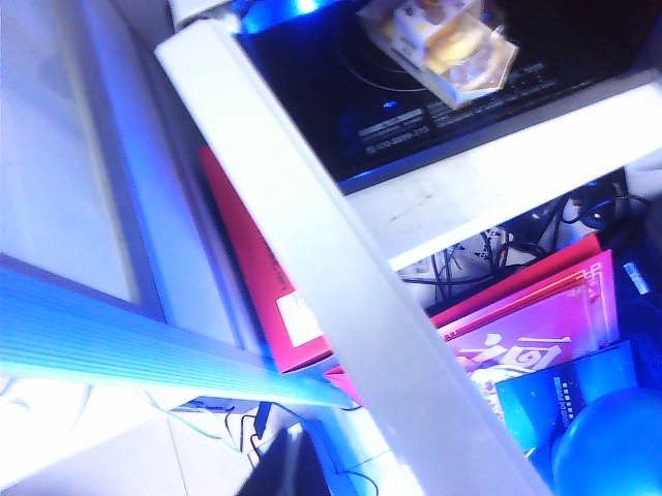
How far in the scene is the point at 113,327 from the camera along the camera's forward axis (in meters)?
0.32

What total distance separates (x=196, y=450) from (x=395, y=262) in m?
0.89

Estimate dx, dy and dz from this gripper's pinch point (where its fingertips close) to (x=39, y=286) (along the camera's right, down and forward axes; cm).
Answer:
(-15.7, -1.7, 16.7)

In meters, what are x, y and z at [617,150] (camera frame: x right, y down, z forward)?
(0.263, -0.094, 0.447)

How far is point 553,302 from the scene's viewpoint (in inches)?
25.50

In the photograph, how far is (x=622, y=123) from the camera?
1.455ft

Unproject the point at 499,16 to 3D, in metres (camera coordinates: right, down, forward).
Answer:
(0.140, -0.205, 0.415)

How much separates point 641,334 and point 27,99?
0.82 meters

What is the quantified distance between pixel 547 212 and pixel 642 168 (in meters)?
0.18

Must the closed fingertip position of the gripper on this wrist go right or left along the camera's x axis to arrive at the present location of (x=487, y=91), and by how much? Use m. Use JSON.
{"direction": "right", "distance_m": 0.136}

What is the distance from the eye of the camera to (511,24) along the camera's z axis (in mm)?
456

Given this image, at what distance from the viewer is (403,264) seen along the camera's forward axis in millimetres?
484

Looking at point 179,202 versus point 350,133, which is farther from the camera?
point 179,202

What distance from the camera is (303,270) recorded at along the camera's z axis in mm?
197

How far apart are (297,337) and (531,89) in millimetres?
387

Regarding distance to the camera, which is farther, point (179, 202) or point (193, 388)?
point (179, 202)

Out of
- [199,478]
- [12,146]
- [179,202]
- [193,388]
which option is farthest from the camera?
[199,478]

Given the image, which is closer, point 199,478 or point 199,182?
point 199,182

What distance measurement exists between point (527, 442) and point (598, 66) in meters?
0.62

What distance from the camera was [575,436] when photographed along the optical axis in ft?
1.85

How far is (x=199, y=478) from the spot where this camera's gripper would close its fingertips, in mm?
1181

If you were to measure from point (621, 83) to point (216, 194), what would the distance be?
1.694ft

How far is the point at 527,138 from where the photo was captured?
0.46m

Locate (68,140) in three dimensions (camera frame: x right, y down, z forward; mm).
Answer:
(-229, -92, 398)

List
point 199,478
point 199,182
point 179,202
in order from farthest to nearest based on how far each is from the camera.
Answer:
point 199,478, point 199,182, point 179,202

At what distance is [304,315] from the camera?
2.000 feet

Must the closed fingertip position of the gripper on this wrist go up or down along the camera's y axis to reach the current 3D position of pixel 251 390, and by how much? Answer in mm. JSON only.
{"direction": "down", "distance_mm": 122}
